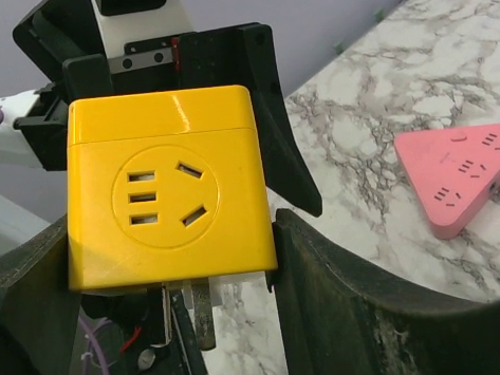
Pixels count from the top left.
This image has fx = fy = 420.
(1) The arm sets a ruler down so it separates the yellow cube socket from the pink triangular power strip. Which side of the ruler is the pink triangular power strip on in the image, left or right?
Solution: Right.
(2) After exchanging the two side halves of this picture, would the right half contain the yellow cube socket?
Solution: Yes.
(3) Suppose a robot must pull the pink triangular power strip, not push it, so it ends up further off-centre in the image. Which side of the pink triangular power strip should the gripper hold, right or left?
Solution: Right.
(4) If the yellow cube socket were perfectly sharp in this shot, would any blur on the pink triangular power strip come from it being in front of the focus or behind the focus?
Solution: Behind the focus.
